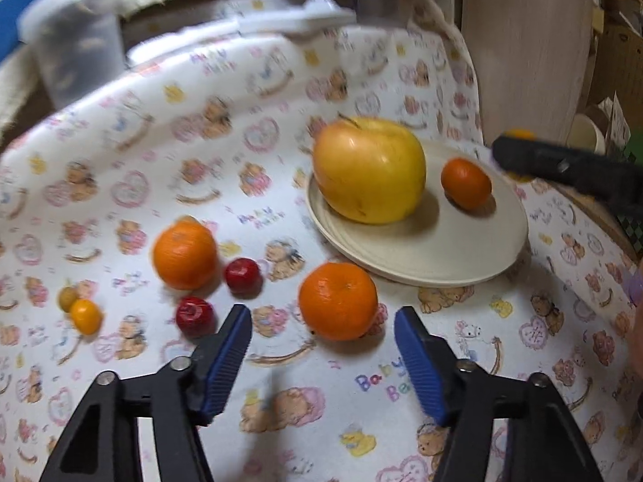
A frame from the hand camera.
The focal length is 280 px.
**Depth check: is the cream plate at (442,245) closer to or farther from the camera than the mandarin at (338,302) is? Choose closer or farther.
A. closer
B. farther**
B

**The cream plate at (442,245) doesn't move. Which way, right or left, does the mandarin at (338,302) need to travel in the image to reach it?
A. right
B. left**
A

**Is the mandarin at (338,302) less wide than 2cm?
A. No
B. Yes**
A

